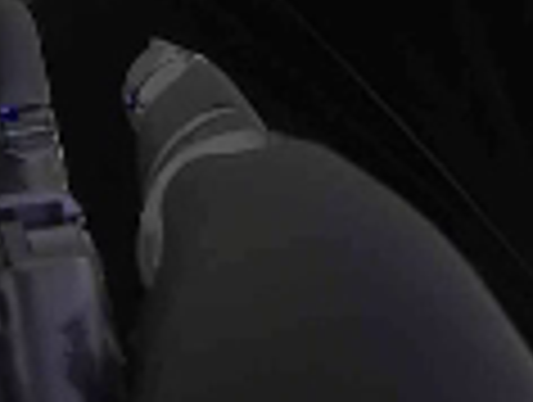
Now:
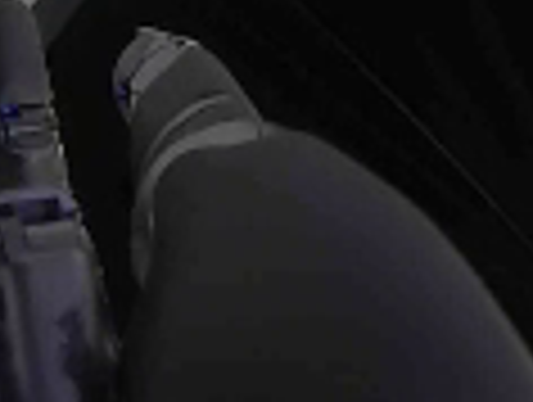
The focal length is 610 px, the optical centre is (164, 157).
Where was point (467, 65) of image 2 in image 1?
[443, 57]
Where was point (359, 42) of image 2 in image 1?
[333, 31]
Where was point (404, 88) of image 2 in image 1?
[379, 78]
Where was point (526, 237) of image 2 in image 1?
[500, 231]
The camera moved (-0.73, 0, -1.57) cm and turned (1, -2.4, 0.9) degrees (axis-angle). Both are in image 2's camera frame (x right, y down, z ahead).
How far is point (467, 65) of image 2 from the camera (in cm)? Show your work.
Match in image 1: (443, 57)
Lens distortion: too large to triangulate
Estimated depth ≈ 91.1 cm
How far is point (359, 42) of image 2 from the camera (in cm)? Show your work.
Match in image 1: (333, 31)
Lens distortion: too large to triangulate
Estimated depth ≈ 90.4 cm
